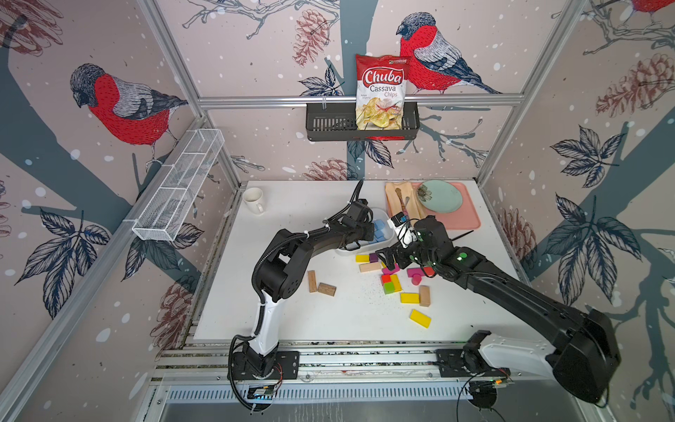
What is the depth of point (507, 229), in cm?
107.5
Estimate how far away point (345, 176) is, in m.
1.255
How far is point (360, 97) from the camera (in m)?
0.887
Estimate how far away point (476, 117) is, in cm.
102.6
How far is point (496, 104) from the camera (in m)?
0.947
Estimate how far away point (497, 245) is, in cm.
101.5
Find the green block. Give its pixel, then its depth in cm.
(389, 287), 88.6 cm
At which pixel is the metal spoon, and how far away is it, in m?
(398, 191), 1.179 m
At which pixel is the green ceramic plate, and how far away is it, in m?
(445, 198), 1.145 m
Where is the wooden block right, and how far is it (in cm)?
(424, 291), 86.8 cm
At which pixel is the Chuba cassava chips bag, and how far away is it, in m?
(380, 97), 0.865 m
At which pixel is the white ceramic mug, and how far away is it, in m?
(252, 196), 1.075 m
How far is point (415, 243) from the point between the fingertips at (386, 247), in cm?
12.5
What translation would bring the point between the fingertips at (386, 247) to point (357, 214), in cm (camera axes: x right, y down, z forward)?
-8.9, -10.1, -1.1
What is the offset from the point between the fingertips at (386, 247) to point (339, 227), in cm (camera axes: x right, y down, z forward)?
-14.4, -6.7, -5.8
